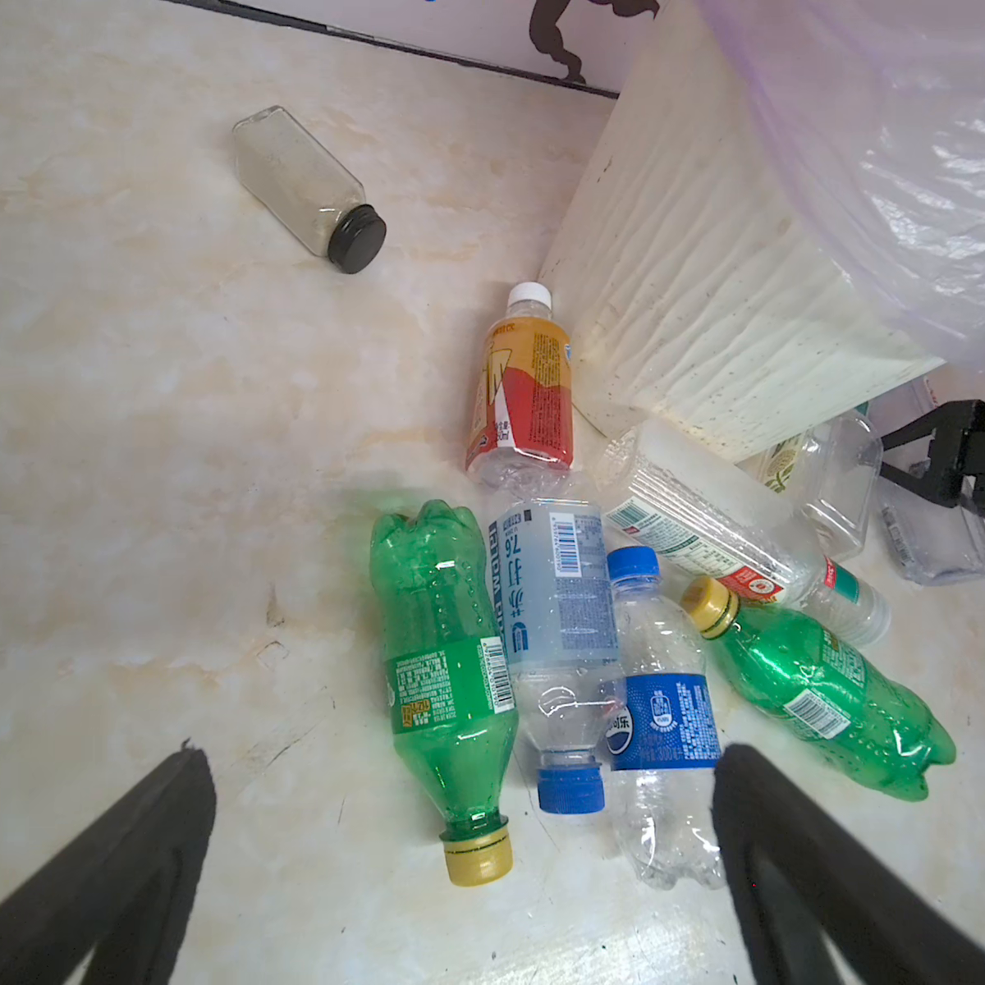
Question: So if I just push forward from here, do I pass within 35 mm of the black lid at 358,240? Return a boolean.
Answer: False

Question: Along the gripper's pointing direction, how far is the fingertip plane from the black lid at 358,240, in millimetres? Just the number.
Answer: 321

